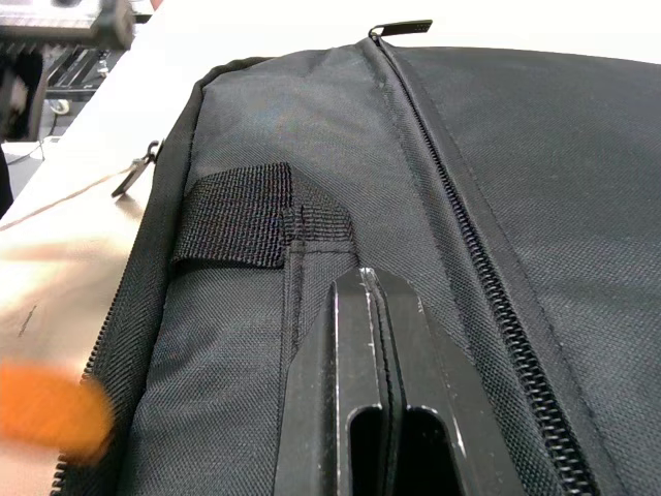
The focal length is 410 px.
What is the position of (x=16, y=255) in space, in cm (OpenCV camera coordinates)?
(-12.1, 0.5, 15.5)

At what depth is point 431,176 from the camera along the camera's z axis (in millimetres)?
127

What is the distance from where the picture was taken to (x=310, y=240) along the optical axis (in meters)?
0.107

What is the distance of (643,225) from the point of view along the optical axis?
0.112 m

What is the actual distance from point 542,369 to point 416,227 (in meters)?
0.051

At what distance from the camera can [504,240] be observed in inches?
3.87

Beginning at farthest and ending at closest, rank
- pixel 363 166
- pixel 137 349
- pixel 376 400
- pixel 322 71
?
pixel 322 71 → pixel 363 166 → pixel 137 349 → pixel 376 400

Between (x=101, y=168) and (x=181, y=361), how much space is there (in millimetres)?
138

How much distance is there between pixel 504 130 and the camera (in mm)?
126

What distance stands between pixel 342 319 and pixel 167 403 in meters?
0.044

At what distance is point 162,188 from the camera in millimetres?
122

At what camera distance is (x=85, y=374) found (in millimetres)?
81

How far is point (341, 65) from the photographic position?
19.8 centimetres

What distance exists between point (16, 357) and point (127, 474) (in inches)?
3.15

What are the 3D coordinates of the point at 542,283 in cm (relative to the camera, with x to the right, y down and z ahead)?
(4.8, 0.9, 9.0)

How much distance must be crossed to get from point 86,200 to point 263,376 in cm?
13.7

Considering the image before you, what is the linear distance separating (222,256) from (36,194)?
0.410 feet

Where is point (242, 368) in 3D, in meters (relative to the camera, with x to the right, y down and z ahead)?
(-0.019, 0.027, 0.087)

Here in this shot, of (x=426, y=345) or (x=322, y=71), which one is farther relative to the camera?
(x=322, y=71)

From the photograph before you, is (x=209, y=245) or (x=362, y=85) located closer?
(x=209, y=245)

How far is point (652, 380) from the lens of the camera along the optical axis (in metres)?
0.082

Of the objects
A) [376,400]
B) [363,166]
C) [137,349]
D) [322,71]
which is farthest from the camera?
[322,71]

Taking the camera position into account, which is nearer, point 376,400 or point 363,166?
point 376,400
